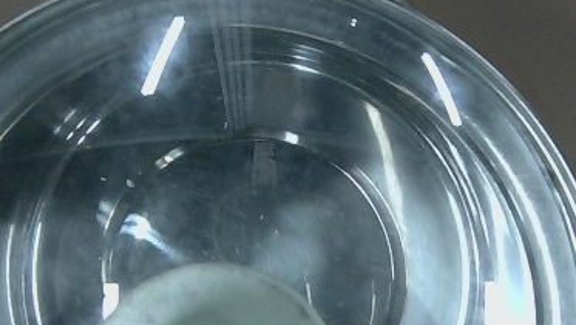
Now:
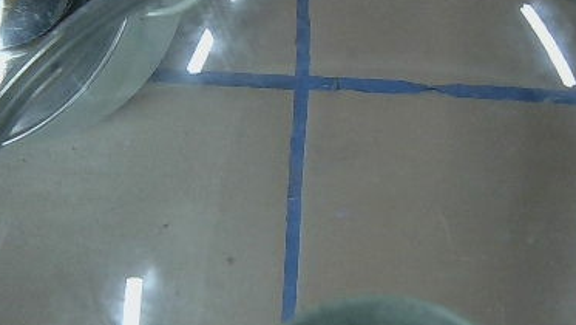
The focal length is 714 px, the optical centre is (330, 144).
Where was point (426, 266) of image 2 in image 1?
out of view
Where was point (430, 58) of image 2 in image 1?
out of view
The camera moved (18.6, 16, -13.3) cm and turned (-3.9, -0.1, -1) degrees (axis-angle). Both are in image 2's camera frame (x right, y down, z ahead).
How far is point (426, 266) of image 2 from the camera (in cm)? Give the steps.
In image 1: out of view, so can't triangulate
Depth by eye ≈ 52.6 cm
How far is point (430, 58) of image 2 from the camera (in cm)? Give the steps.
In image 1: out of view, so can't triangulate
Depth by eye ≈ 50.5 cm
